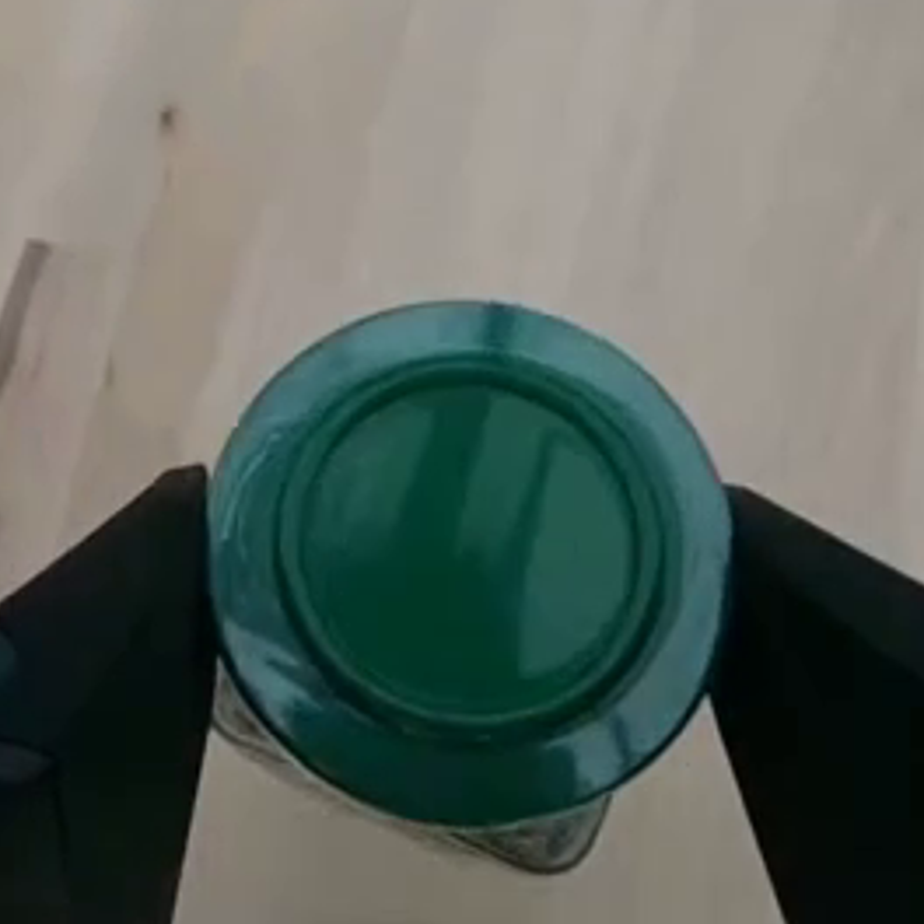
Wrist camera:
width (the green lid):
0.044 m
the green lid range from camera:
0.094 m
